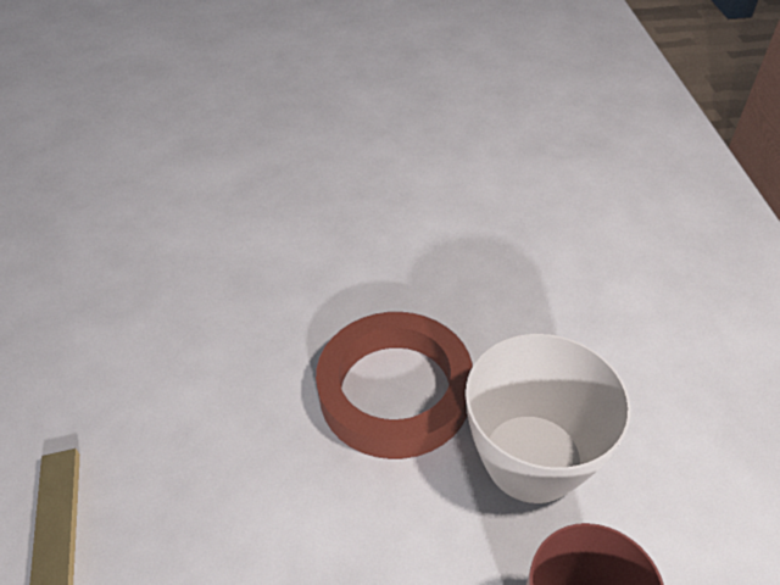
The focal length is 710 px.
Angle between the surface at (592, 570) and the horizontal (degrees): 84
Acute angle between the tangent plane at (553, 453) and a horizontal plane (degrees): 0
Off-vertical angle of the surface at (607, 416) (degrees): 12
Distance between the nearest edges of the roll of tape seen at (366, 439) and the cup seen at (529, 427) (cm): 1.3
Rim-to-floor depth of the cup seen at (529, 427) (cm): 6.8
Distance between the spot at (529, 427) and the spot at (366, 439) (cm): 10.9
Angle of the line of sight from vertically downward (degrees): 42
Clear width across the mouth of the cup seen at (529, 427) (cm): 8.9
